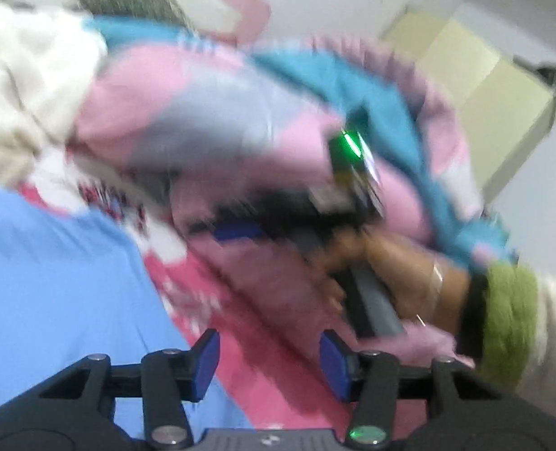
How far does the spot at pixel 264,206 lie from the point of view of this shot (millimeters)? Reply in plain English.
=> Close to 264 mm.
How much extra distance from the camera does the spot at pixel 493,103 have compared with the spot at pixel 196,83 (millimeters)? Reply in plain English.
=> About 958 mm further away.
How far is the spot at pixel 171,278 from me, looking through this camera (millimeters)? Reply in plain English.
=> Its depth is about 364 mm.
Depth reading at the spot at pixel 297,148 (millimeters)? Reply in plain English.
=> Roughly 379 mm from the viewpoint.
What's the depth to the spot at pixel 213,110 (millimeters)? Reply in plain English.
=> Roughly 368 mm from the viewpoint.
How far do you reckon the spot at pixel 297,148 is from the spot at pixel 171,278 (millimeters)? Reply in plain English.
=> Roughly 208 mm in a straight line.
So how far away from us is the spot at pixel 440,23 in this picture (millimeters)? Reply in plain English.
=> 1455 mm.
